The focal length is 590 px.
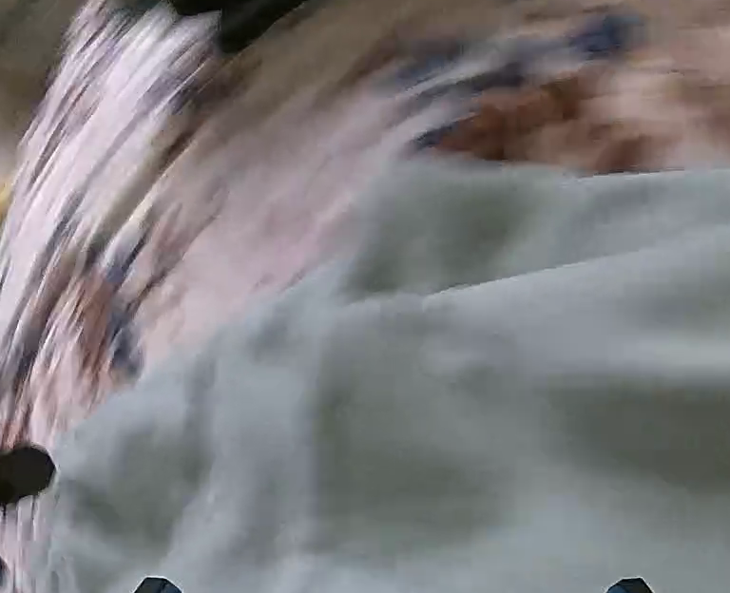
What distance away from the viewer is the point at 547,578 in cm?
16.7

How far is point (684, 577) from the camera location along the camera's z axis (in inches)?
5.73

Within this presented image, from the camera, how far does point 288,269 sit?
0.37 m

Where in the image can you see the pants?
[586, 466]

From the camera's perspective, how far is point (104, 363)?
0.52m

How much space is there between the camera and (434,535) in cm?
19.8
